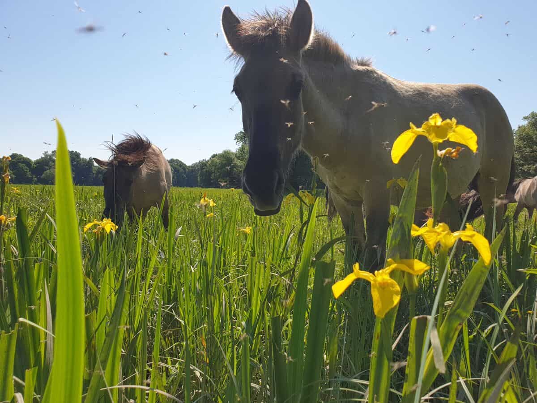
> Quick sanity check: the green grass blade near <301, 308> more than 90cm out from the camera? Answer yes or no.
No.
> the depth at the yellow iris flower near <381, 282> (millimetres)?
390mm.
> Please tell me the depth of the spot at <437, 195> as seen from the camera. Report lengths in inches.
16.6in.
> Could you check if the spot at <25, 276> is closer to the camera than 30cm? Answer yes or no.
No.
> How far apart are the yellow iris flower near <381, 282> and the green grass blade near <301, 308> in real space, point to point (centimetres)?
12.7cm.
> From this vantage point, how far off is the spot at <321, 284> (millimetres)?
463mm.
